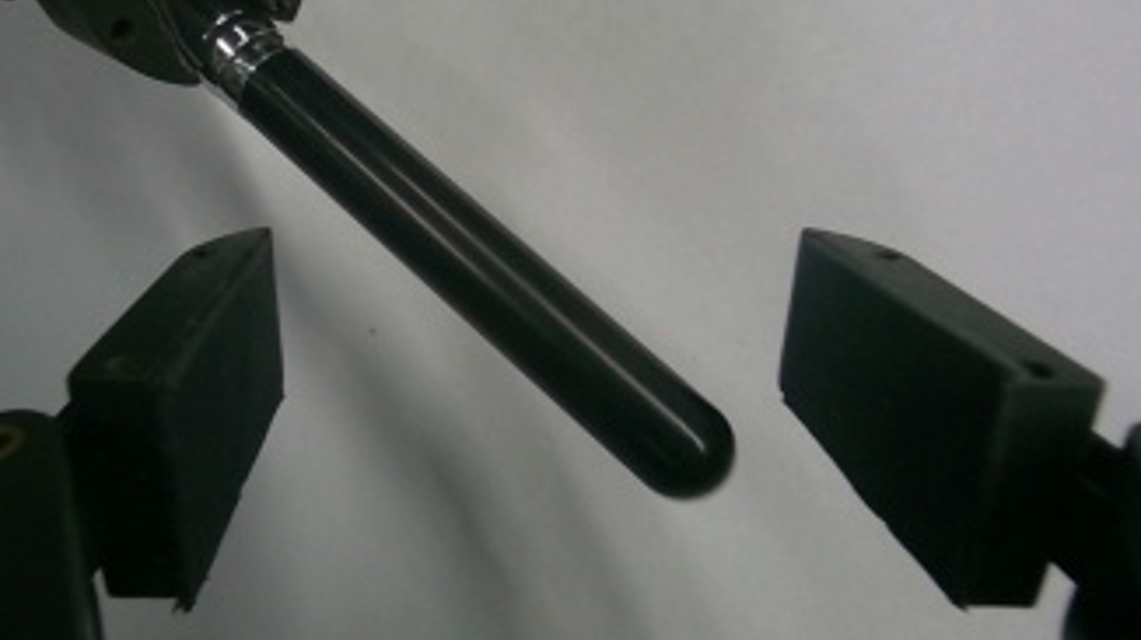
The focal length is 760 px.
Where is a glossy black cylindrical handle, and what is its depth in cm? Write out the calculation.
Position in the image: (666, 431)
Edge pixels: (258, 67), (719, 481)
Size in the image = sqrt((719 - 258)^2 + (481 - 67)^2) = 620 px
True size ≈ 7.6 cm
Distance from the camera = focal length * true size / size in the image = 760 * 7.6 / 620 = 9.3 cm
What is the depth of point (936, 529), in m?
0.070
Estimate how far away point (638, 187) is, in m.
0.161
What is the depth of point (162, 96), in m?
0.157
